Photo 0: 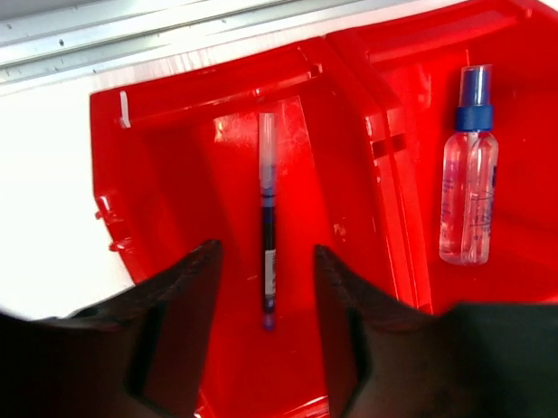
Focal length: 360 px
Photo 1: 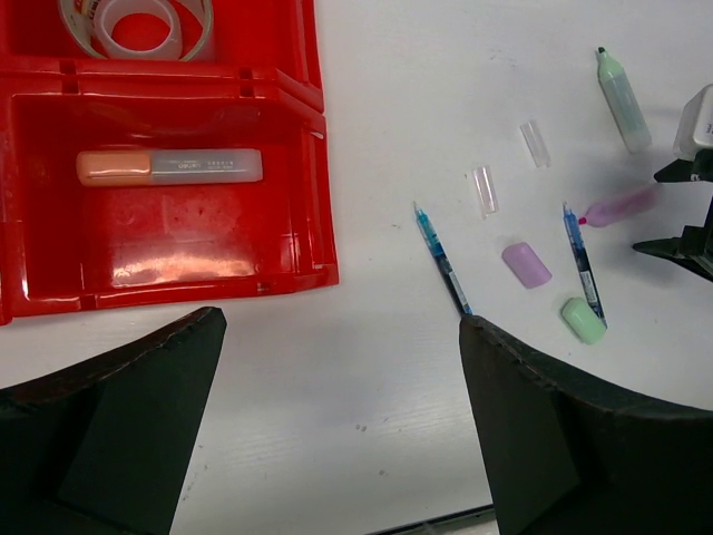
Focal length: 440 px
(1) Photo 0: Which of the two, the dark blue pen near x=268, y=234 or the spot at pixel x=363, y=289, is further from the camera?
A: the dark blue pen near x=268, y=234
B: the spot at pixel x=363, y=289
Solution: A: the dark blue pen near x=268, y=234
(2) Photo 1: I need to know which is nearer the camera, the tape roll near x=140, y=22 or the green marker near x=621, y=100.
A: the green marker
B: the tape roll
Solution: B: the tape roll
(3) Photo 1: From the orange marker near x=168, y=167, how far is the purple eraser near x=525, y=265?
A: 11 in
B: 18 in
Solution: A: 11 in
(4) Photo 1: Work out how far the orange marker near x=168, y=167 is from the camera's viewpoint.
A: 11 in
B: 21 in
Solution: A: 11 in
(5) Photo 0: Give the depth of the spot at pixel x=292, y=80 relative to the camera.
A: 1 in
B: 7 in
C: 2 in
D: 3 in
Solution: B: 7 in
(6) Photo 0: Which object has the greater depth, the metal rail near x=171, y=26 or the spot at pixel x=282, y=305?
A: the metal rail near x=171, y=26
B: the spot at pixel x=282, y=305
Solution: B: the spot at pixel x=282, y=305
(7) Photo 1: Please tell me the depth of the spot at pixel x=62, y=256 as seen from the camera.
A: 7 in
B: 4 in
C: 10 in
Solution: C: 10 in
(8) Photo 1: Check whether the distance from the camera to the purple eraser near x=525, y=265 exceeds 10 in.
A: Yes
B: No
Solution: A: Yes
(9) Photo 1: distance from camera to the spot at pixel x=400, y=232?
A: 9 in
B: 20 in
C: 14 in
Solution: C: 14 in
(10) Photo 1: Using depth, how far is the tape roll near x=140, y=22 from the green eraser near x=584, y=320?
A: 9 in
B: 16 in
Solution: B: 16 in
